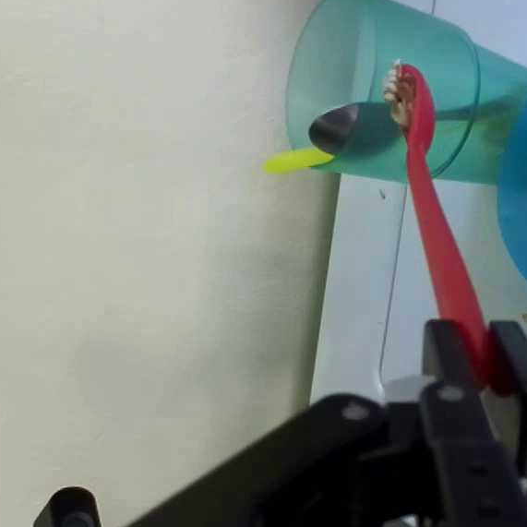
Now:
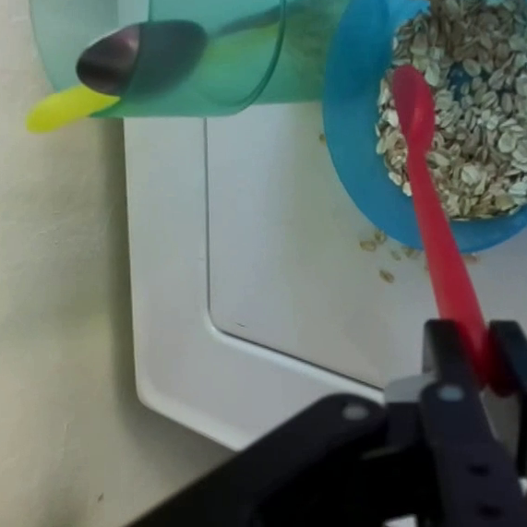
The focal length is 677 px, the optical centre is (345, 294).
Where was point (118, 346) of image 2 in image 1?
[297, 400]
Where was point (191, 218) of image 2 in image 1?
[378, 285]
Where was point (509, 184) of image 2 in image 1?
out of view
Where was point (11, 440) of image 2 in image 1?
[195, 462]
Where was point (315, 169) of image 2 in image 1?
[489, 246]
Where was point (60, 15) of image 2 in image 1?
[305, 95]
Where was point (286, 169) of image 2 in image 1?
[465, 245]
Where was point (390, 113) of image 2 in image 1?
out of view
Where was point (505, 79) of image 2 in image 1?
out of view
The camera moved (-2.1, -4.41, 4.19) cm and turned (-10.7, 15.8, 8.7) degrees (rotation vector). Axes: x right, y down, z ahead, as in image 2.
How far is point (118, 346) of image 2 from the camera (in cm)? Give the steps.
Match in image 1: (297, 400)
Lens distortion: small
Without the rotation = (297, 400) rotated by (10.7, -15.8, -8.7) degrees = (111, 296)
Disparity in y = 296 - 346 = -50 px
Pixels from centre = 296 - 294 = 2 px
Depth = (focal length * move down - pixels from centre * move ahead) / disparity = (677 * (-4.41) - 2 * 4.19) / (-50) = (-2985.57 - 8.38) / (-50) = -2993.95 / (-50) = 59.9 cm
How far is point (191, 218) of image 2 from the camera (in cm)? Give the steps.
Match in image 1: (378, 285)
Lens distortion: small
Without the rotation = (378, 285) rotated by (10.7, -15.8, -8.7) degrees = (176, 164)
Disparity in y = 164 - 218 = -54 px
Pixels from centre = 164 - 294 = -130 px
Depth = (focal length * move down - pixels from centre * move ahead) / disparity = (677 * (-4.41) - (-130) * 4.19) / (-54) = (-2985.57 - (-544.7)) / (-54) = -2440.87 / (-54) = 45.2 cm
